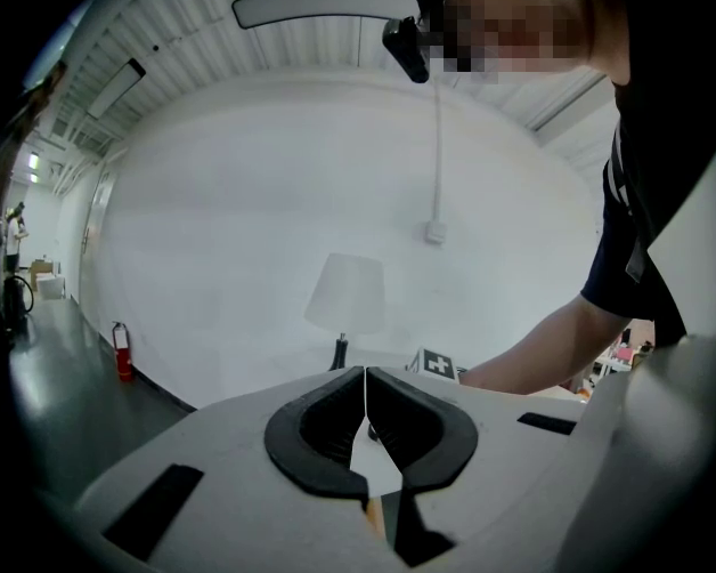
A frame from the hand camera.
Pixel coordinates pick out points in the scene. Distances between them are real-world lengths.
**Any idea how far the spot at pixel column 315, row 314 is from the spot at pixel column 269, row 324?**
About 47.1 cm.

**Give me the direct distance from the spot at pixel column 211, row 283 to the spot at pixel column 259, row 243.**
About 33.5 cm.

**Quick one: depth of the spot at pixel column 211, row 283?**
About 71.9 cm.

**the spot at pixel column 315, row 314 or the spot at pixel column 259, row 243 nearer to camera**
The spot at pixel column 315, row 314.

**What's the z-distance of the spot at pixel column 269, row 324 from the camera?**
About 73.1 cm.

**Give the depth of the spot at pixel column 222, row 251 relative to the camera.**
About 71.7 cm.

